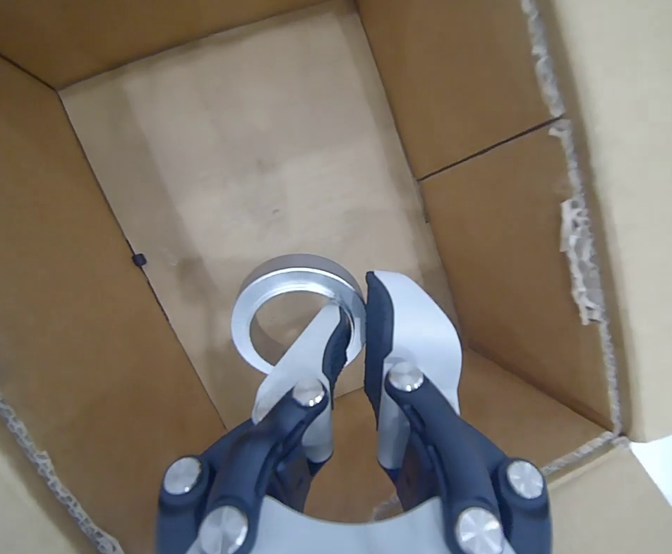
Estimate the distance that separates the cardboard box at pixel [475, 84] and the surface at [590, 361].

Around 0.143 metres, point to point.

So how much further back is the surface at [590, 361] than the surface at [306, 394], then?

Close to 0.059 metres.

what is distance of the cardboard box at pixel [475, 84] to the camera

It's 0.158 metres away.

